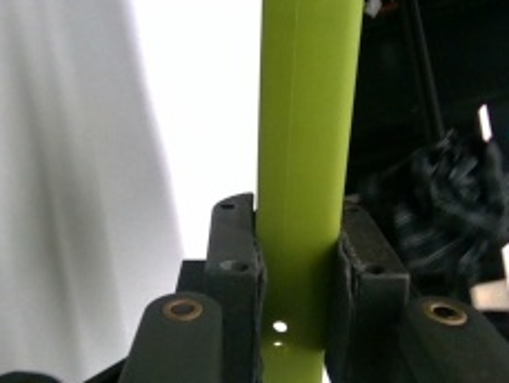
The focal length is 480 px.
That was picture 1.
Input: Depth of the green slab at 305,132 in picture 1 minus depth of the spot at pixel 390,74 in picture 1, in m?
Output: -1.474
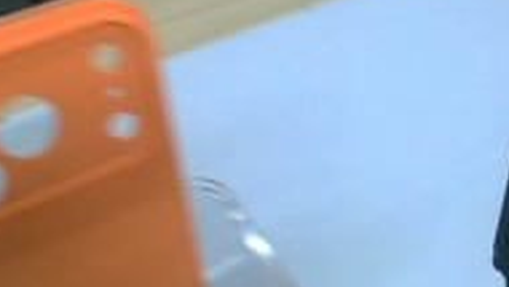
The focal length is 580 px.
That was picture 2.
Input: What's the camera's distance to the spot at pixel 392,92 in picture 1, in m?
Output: 1.532
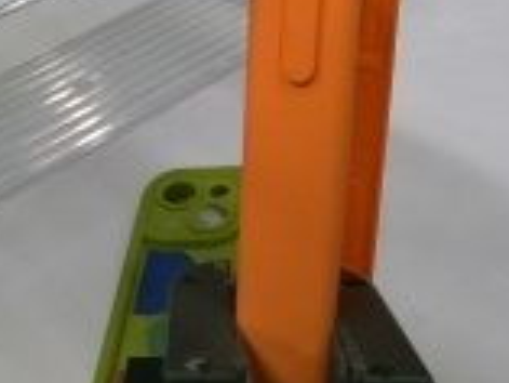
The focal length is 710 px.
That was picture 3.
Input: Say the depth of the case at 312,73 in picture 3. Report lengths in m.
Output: 0.068
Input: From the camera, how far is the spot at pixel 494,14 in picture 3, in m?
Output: 0.361
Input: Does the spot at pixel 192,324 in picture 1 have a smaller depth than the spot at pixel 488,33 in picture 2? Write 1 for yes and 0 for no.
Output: 1
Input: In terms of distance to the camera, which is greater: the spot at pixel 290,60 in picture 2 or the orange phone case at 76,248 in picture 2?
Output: spot at pixel 290,60 in picture 2
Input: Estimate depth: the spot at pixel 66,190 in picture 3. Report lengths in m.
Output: 0.288
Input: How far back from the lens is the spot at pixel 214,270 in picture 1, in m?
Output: 0.076
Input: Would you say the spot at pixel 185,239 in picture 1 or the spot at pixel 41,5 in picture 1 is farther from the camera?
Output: spot at pixel 185,239 in picture 1
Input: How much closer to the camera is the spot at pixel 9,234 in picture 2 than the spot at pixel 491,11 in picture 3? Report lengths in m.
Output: 0.218
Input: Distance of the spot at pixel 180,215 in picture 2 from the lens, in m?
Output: 0.174
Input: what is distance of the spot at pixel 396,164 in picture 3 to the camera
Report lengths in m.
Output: 0.282
